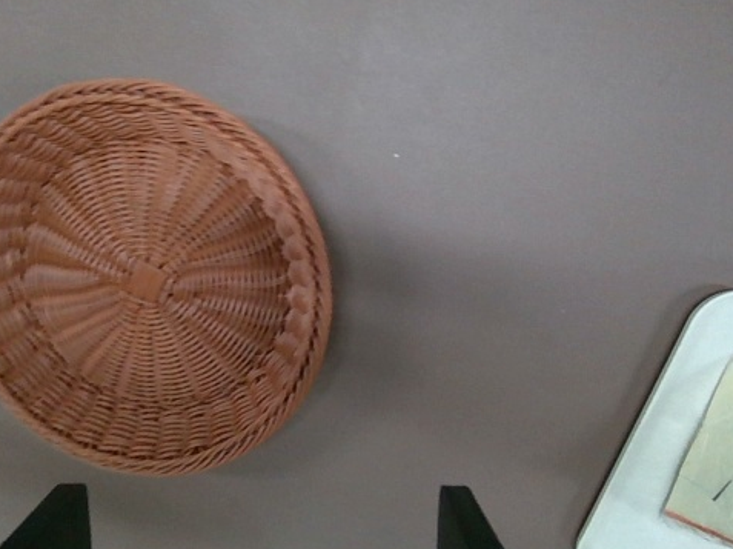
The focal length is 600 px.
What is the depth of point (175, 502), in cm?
53.5
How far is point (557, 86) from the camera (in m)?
0.412
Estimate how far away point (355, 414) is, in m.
0.491
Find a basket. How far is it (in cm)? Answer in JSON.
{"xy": [140, 265], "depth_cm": 46.9}
